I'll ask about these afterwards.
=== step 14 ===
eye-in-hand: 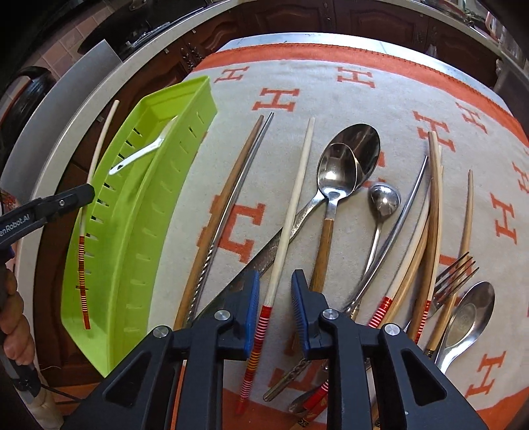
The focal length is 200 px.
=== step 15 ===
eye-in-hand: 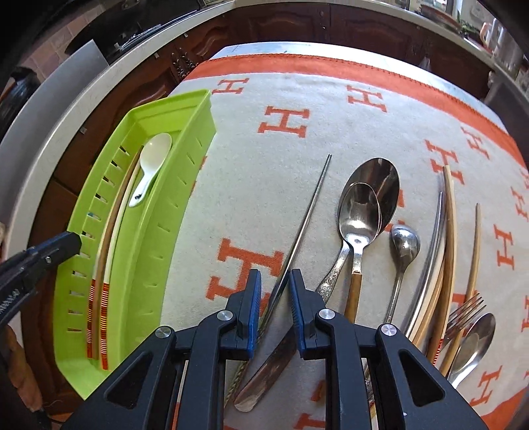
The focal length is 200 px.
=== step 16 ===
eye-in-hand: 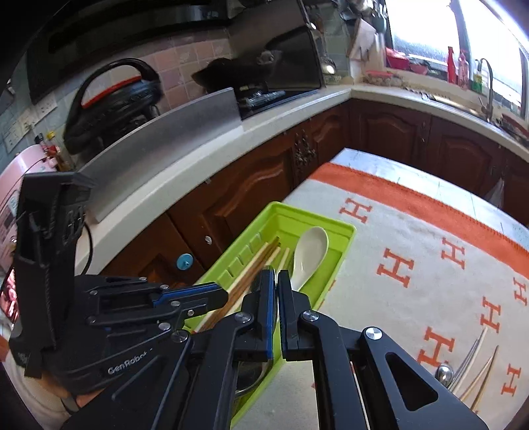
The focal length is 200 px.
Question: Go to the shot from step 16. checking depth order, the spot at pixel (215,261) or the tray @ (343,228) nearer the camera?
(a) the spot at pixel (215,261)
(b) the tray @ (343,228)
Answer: (b)

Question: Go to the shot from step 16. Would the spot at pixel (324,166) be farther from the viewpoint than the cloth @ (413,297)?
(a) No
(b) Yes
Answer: (b)

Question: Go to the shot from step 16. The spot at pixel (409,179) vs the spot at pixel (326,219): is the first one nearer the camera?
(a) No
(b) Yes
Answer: (a)

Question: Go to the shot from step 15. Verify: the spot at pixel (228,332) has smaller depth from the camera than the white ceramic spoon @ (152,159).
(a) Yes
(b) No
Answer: (a)

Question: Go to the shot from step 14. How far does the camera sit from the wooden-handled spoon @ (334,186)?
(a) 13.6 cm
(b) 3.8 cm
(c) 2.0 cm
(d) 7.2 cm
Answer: (a)

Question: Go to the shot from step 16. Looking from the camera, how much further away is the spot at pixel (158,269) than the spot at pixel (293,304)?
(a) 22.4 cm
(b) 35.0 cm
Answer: (a)

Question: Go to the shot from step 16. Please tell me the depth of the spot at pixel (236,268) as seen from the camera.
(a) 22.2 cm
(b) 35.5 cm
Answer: (a)

